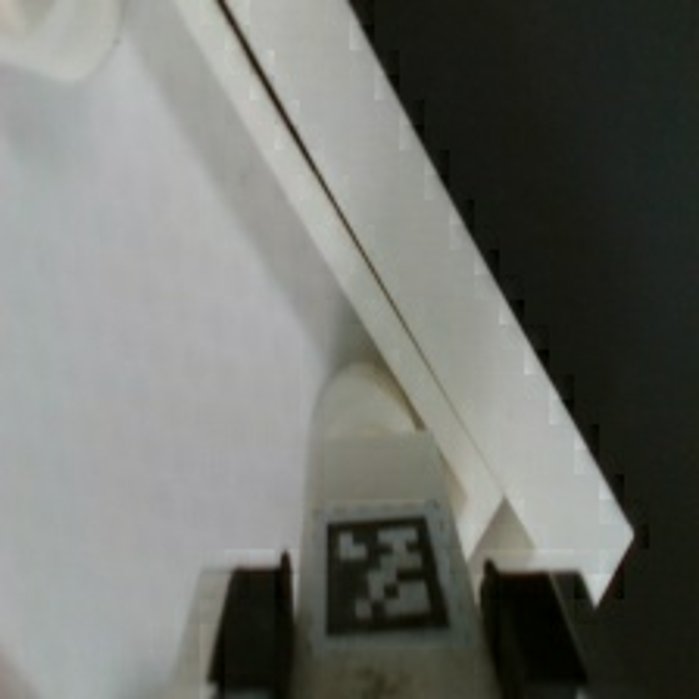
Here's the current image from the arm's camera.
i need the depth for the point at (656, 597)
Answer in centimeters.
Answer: 16.6 cm, roughly.
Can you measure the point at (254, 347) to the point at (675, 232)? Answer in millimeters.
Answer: ~132 mm
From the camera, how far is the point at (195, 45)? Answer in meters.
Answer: Its depth is about 0.139 m.
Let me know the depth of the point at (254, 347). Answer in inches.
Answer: 5.9 in, roughly.
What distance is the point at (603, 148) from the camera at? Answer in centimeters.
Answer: Somewhere near 15.0 cm.
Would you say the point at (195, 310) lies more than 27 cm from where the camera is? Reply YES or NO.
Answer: NO.
